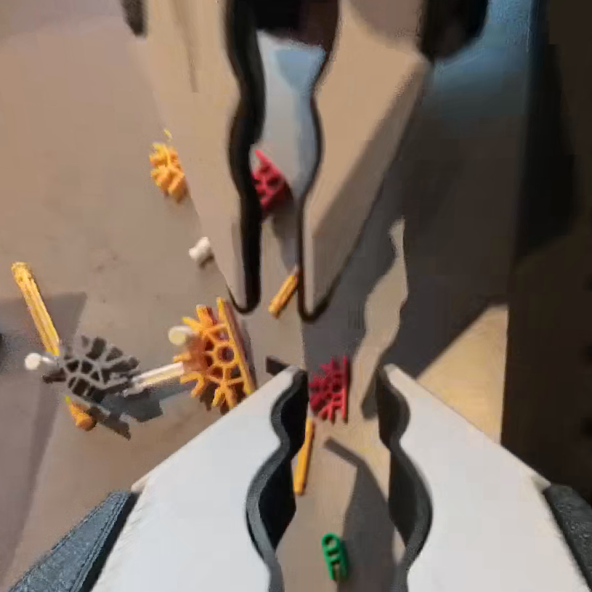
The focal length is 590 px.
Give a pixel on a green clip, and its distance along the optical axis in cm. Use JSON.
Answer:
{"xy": [335, 556], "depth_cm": 17.1}

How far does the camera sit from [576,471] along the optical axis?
142mm

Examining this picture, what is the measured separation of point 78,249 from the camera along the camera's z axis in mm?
276

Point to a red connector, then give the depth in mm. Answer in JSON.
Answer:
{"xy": [330, 390], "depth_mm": 199}

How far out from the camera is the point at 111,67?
322 mm

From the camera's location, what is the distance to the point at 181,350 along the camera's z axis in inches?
9.15

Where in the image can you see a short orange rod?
(302, 454)

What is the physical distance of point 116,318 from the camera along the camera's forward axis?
0.822ft
